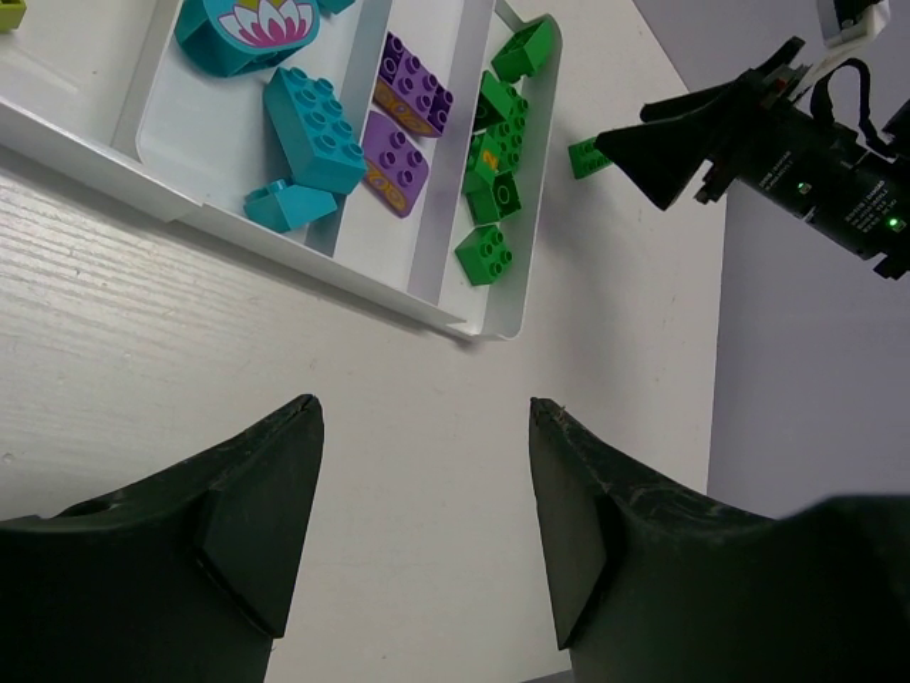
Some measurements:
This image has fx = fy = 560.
Prompt: In a re-render with exponential distance fog, which would show weaker contrast, the green brick located at (485, 255) or the teal-blue lego located at (323, 152)?
A: the green brick
B: the teal-blue lego
Response: A

Prompt: With only the camera's flash lighting them and equally reflective surfaces, which should I tell someone will look brighter, the teal-blue lego located at (323, 152) or the green brick located at (485, 255)?
A: the green brick
B: the teal-blue lego
Response: B

Prompt: Suppose the photo is turned upside down. Does the green brick located at (485, 255) end up nearer the bottom than the teal-blue lego located at (323, 152)?
A: no
B: yes
Response: A

Prompt: In a horizontally mirrored copy of this shot, the teal-blue lego located at (323, 152) sits on which side of the green brick located at (485, 255), right or left?
A: left
B: right
Response: B

Prompt: Suppose the image were accidentally flipped horizontally. Would the teal-blue lego located at (323, 152) then show up to the left or right of the green brick located at (485, 255)?
A: left
B: right
Response: B

